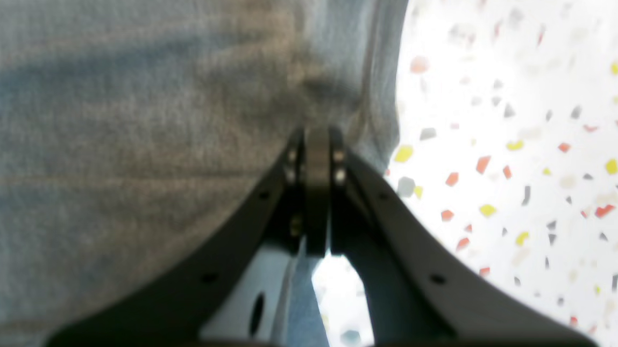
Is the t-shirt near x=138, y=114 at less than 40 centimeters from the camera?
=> Yes
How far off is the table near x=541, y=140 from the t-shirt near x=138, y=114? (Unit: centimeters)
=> 26.7 centimeters
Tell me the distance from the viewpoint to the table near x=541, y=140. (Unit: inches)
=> 7.8 inches
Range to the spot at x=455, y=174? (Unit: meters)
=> 0.196 meters
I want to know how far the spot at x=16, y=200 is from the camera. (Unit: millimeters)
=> 181 millimeters
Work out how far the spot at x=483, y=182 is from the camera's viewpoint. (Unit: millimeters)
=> 198 millimeters
